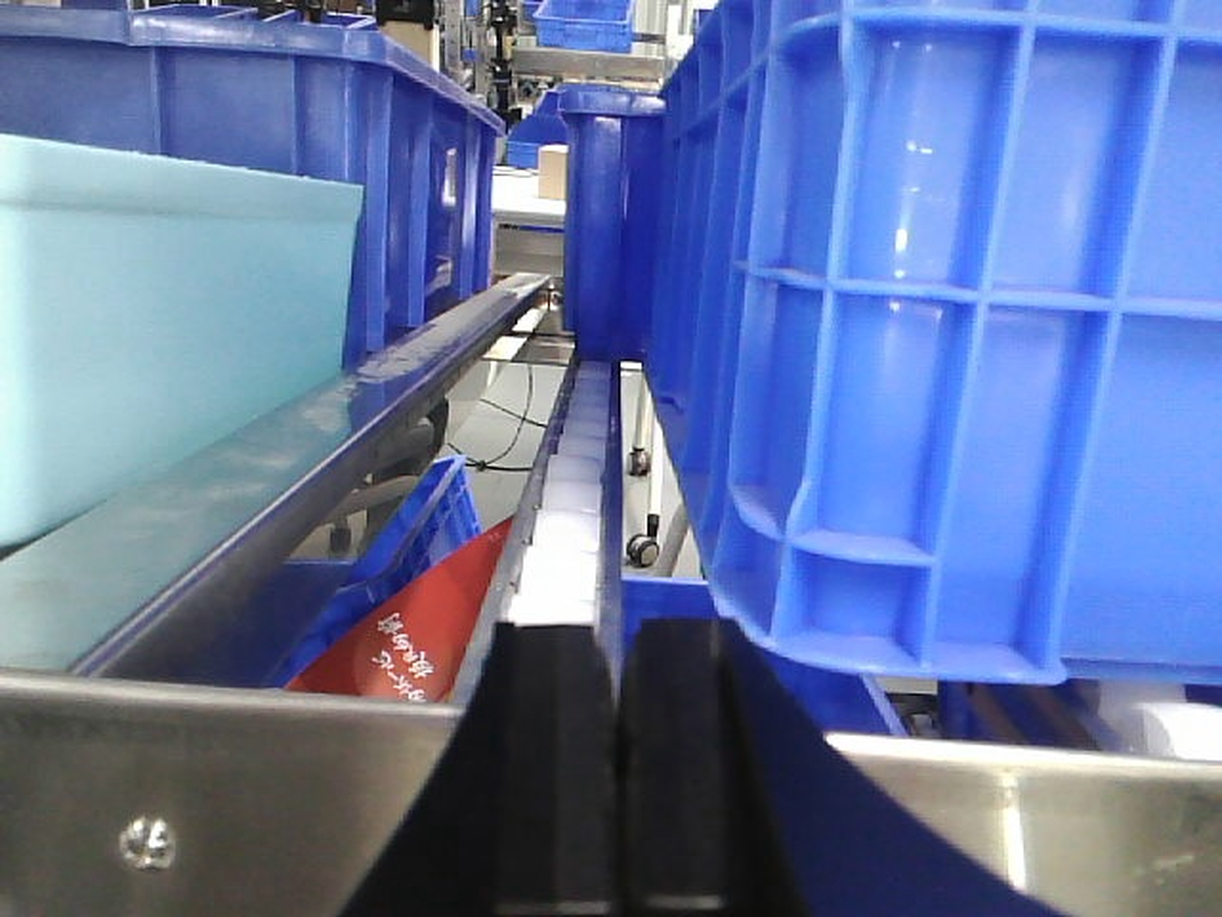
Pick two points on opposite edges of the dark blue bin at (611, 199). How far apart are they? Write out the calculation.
Physical size: about 17.1 cm
Edge pixels: (611, 90), (611, 360)
Apparent size = 360 - 90 = 270 px
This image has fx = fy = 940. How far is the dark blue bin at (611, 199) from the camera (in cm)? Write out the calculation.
Distance = focal length * physical size / apparent size = 940 * 17.1 / 270 = 59.5 cm
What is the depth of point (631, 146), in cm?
58.7
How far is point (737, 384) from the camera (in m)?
0.259
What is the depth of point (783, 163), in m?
0.229
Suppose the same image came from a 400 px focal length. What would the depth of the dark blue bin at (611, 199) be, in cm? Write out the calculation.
Distance = focal length * physical size / apparent size = 400 * 17.1 / 270 = 25.3 cm
